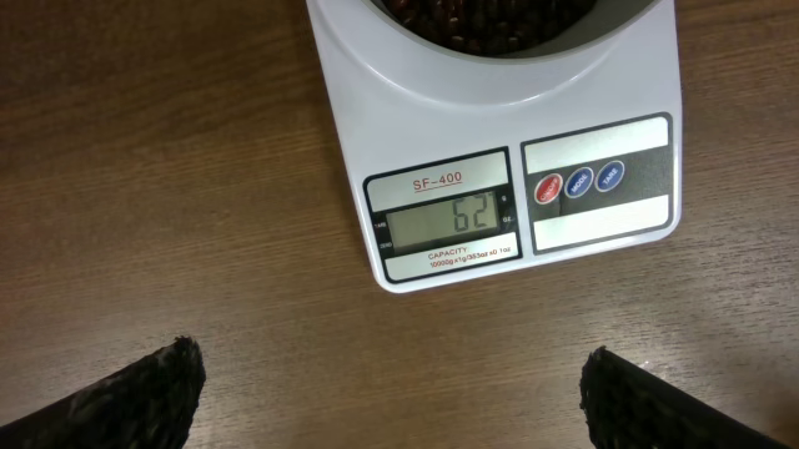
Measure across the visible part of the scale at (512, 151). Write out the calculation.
Real size ≈ 15.2 cm
Edges: (343, 147), (680, 123)
Apparent size = √((680 - 343)² + (147 - 123)²) = 338 px
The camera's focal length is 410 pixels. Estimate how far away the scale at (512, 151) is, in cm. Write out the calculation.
Distance from the camera = focal length · real size / apparent size = 410 · 15.2 / 338 = 18.4 cm
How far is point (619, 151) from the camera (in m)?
0.184
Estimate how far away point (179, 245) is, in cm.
21.9
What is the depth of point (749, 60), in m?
0.195
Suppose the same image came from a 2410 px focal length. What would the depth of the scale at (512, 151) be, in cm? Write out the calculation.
Distance from the camera = focal length · real size / apparent size = 2410 · 15.2 / 338 = 108.4 cm
